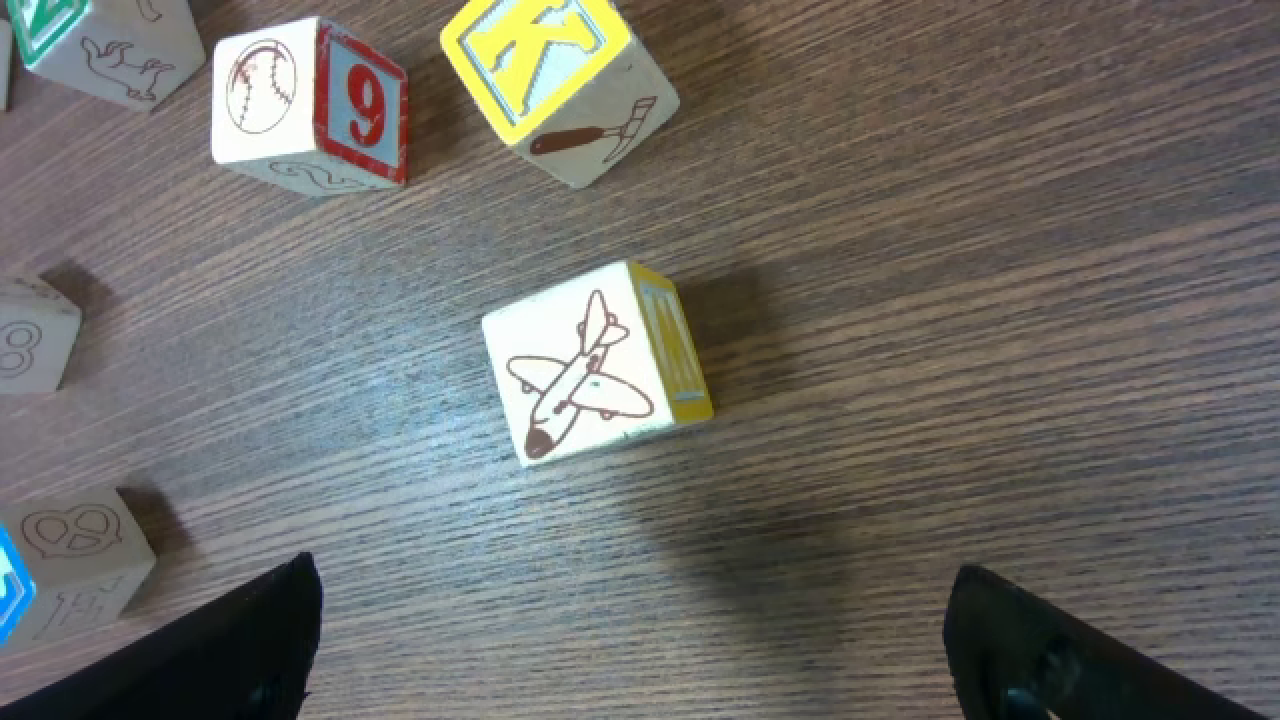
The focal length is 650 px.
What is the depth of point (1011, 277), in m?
0.118
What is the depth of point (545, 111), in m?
0.118
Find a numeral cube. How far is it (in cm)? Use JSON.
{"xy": [309, 89], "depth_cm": 13.8}
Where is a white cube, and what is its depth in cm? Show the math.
Pixel: (37, 313)
Edges: (41, 281), (41, 391)
Apparent size = 391 - 281 = 110 px
True size ≈ 3.5 cm
Distance from the camera = focal length × true size / apparent size = 650 × 3.5 / 110 = 20.7 cm
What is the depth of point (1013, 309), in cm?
11.7
